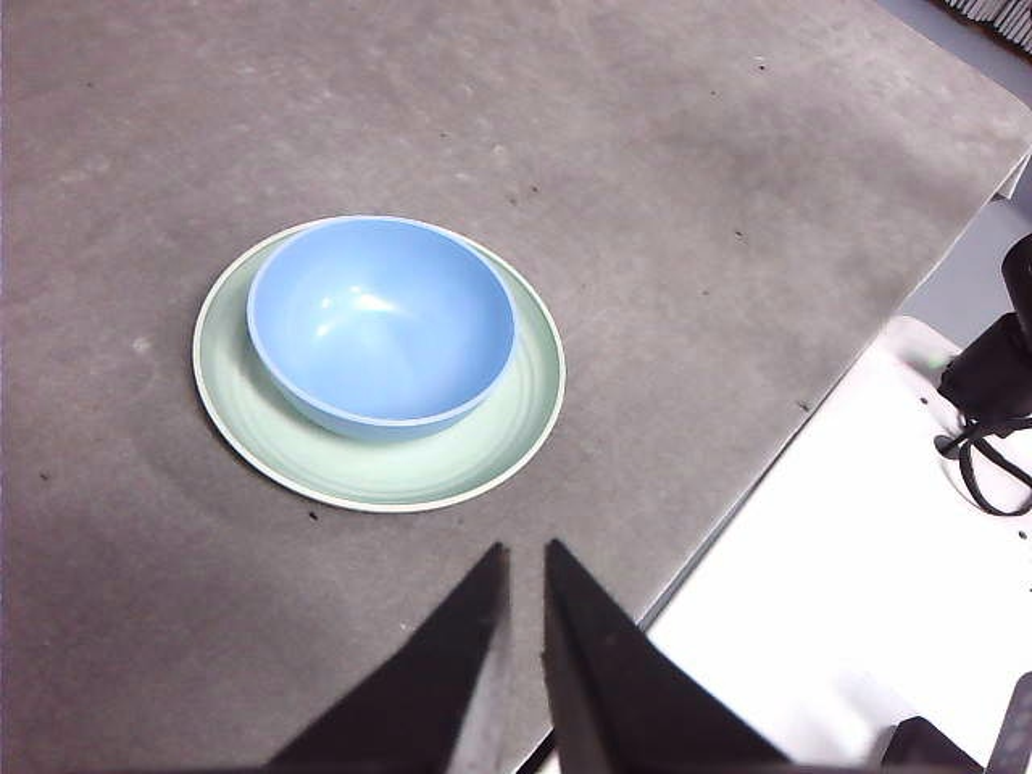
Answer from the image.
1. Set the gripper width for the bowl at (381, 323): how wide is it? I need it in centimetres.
around 14.0 centimeters
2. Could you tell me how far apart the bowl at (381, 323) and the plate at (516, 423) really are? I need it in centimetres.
around 10.4 centimeters
